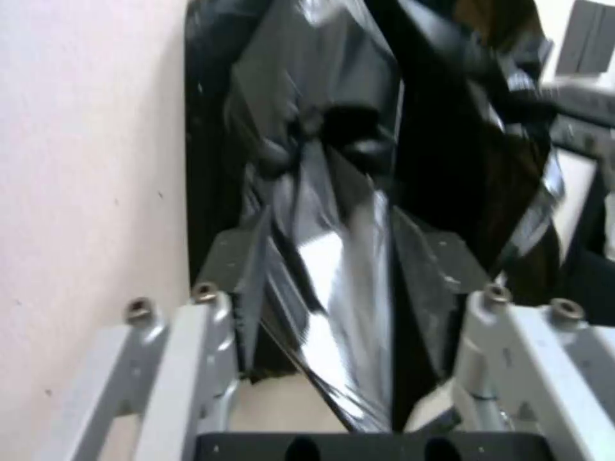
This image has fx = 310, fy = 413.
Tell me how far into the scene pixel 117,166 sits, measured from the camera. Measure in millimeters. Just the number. 269
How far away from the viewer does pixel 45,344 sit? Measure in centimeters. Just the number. 28.2
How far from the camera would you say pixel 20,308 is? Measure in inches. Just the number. 10.4
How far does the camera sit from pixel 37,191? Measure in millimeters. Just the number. 250
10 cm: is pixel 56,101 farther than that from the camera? yes
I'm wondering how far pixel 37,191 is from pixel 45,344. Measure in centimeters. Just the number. 10.8
